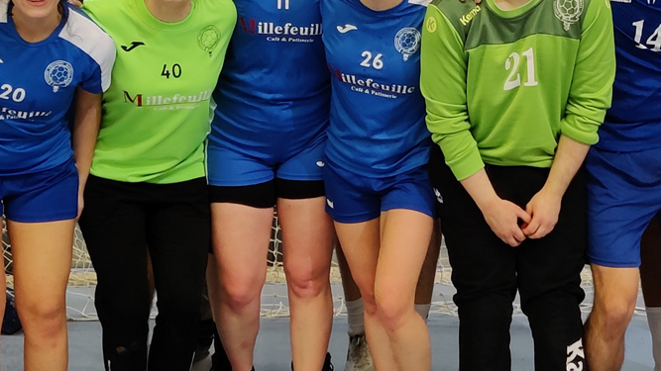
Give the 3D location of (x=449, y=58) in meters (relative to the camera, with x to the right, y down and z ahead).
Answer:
(0.32, -0.34, 3.02)

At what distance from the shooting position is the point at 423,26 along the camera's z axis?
312 centimetres

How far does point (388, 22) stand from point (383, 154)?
38cm

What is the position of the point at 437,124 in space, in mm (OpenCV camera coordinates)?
(290, -166, 3069)

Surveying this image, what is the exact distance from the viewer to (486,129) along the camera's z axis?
10.2 feet

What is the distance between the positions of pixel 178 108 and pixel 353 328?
1193 mm

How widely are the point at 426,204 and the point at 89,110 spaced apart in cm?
99

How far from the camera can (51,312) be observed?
126 inches

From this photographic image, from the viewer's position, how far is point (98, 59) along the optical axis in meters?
3.16

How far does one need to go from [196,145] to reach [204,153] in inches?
2.3

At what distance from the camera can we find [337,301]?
17.8 ft

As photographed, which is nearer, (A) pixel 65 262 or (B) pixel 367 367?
(A) pixel 65 262

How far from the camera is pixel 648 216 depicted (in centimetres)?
315

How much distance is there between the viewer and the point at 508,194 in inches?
123

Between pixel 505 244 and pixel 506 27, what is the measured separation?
0.61m

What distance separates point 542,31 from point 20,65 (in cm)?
139

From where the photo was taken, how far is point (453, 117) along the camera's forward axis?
10.0ft

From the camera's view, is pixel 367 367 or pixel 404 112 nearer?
pixel 404 112

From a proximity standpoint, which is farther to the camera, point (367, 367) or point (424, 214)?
point (367, 367)

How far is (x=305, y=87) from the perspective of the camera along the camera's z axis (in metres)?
3.42

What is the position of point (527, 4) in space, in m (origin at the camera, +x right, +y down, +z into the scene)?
(0.52, -0.48, 2.99)
